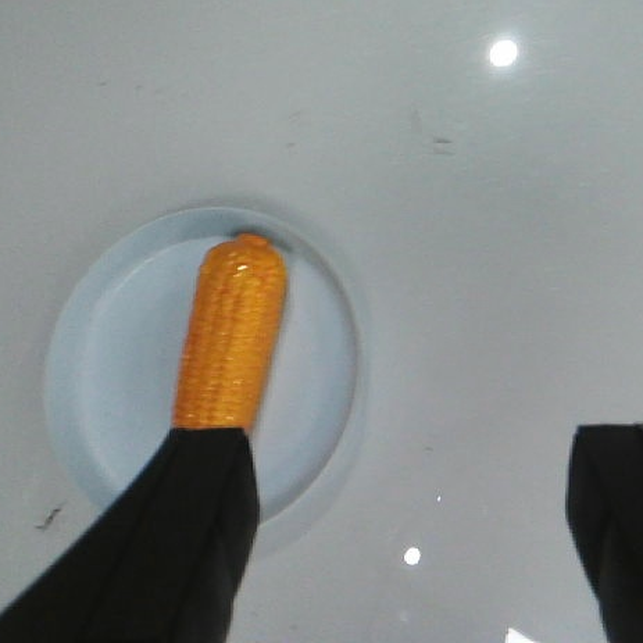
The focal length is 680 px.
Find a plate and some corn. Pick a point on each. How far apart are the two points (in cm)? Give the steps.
Plate: at (96, 379), depth ≈ 40.0 cm
Corn: at (232, 332), depth ≈ 35.0 cm
Offset in the image plane ≈ 9.5 cm
Depth offset = 40.0 − 35.0 = 5.0 cm
Total distance = √(offset in the image plane² + depth offset²) = √(9.5² + 5.0²) = 10.7 cm
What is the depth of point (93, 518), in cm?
39.1
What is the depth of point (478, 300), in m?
0.379
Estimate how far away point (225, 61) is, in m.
0.422
